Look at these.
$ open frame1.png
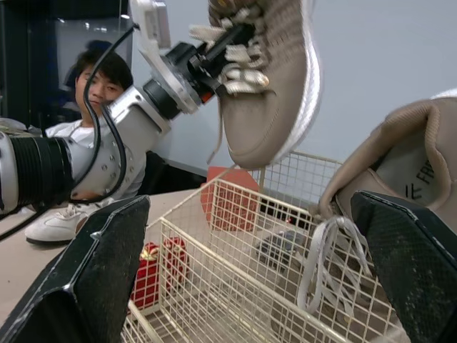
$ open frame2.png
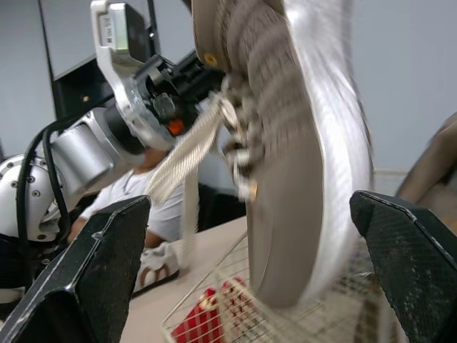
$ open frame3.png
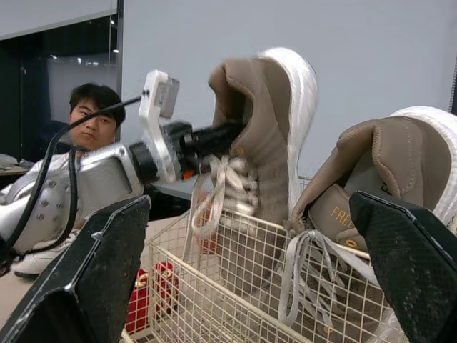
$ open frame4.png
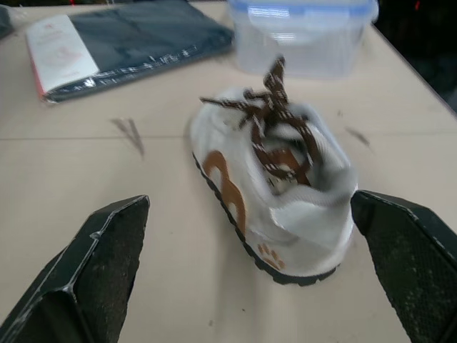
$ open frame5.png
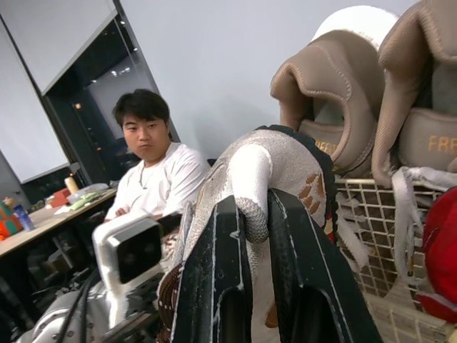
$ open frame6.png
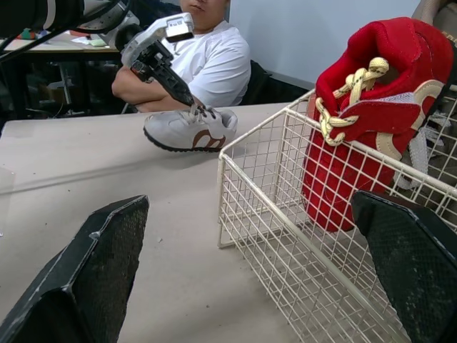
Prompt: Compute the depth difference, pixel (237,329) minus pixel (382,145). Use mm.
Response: 34

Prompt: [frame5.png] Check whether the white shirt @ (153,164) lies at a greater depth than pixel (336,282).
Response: yep

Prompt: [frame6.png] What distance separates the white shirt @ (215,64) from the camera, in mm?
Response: 880

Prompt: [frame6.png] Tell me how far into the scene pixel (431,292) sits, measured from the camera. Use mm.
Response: 64

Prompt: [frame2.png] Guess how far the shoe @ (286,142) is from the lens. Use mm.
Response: 131

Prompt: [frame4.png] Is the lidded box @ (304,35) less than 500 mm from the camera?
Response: yep

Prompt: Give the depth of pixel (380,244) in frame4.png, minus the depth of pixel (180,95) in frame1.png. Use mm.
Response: -165

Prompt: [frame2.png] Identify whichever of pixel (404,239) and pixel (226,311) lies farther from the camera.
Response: pixel (226,311)

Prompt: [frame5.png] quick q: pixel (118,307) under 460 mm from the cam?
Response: yep

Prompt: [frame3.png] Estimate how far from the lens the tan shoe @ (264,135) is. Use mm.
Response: 249

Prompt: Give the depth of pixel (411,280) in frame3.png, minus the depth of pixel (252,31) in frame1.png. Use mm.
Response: -155

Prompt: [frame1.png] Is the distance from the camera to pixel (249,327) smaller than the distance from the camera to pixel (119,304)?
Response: nope

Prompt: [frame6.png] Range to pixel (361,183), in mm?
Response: 191

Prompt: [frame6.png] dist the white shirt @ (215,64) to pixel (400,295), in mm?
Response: 894

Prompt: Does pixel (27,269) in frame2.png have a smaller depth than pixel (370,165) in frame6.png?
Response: nope

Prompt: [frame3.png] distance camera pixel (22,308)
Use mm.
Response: 55

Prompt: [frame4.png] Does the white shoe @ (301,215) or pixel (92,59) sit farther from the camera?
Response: pixel (92,59)

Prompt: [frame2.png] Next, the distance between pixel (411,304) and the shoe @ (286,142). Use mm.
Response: 80

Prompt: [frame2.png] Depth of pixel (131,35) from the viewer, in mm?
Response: 199

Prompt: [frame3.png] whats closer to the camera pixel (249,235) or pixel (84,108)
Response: pixel (249,235)

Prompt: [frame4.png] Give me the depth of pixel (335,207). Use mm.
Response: 118

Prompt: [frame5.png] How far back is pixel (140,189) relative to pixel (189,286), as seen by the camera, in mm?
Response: 957

